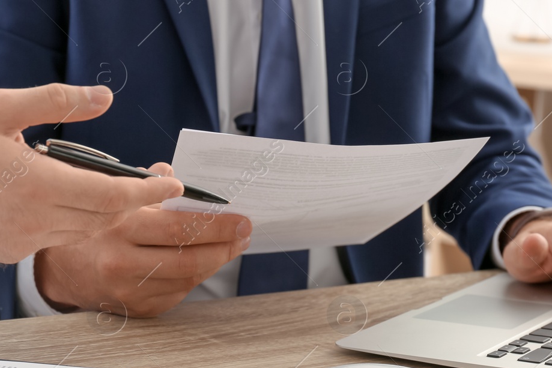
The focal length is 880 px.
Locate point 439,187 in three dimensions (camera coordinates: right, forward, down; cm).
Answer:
(18, 96, 0)

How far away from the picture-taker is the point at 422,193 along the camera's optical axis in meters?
0.96

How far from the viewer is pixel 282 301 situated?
0.97 metres

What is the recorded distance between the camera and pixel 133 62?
1.17 metres

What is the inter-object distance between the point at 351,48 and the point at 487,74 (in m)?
0.26

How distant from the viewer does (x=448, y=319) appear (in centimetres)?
90

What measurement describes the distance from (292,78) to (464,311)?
1.34ft

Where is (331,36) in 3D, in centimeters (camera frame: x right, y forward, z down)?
(8, 124, -21)

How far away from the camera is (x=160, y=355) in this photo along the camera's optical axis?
0.78 m

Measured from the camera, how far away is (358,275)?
4.15ft

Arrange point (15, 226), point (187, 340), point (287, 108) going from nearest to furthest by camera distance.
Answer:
point (15, 226) < point (187, 340) < point (287, 108)

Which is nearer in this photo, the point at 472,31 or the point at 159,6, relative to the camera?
the point at 159,6

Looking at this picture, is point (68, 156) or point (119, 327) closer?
point (68, 156)

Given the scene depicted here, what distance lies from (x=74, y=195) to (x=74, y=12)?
0.55 m

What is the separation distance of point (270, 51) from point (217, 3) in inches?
4.0

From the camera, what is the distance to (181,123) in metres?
1.18

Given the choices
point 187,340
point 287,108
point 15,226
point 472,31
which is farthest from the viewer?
point 472,31

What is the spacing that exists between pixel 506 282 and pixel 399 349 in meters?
0.34

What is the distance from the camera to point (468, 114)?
4.51 ft

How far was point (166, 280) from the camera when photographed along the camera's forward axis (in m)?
0.87

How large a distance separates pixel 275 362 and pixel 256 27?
0.58m

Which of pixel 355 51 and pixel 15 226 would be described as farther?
pixel 355 51

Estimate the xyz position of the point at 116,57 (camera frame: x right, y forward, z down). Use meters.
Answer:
(-0.21, 1.17, -0.17)
